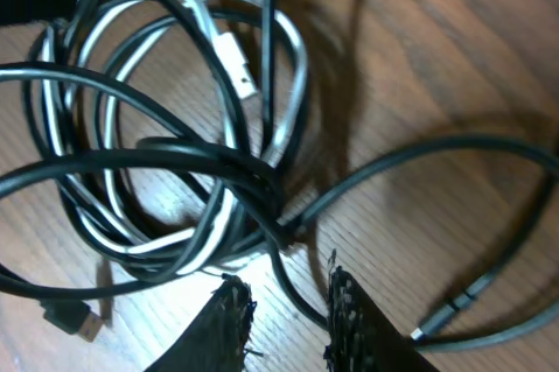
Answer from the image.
Which direction should the small plug at 459,304 be nudged, left or right, to bring it sideways toward the knot at 265,199 in the picture?

left

If the knot at 265,199 and the small plug at 459,304 traded places, would the knot at 265,199 then be on the left or right of the small plug at 459,304 in the photo?

right

